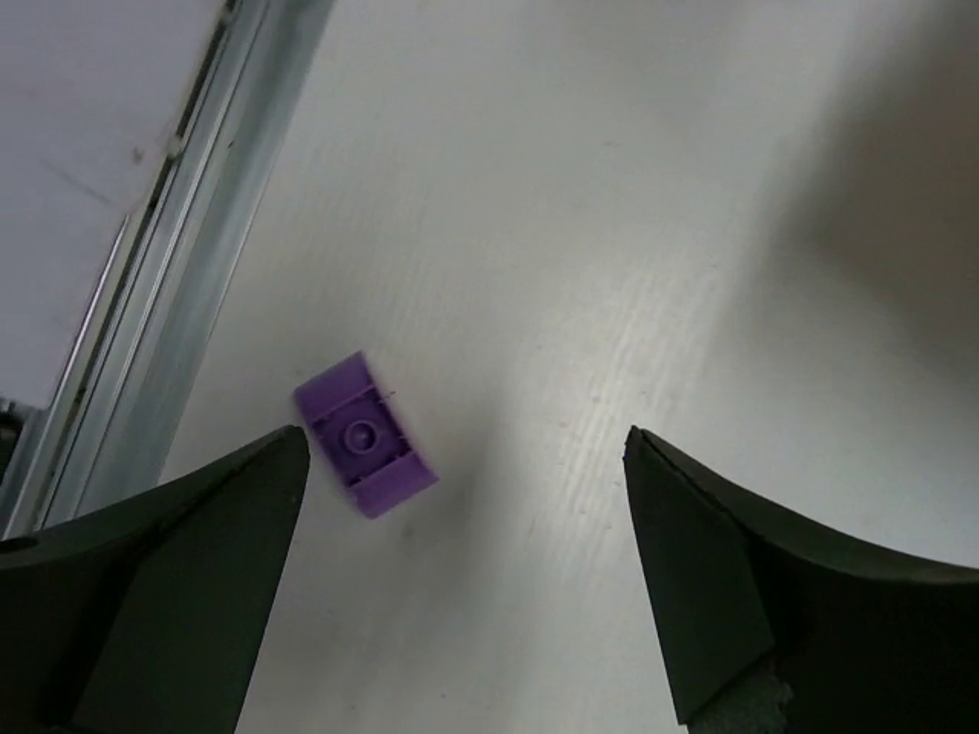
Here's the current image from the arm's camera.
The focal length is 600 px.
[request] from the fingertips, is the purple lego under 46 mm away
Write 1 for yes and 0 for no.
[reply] 0
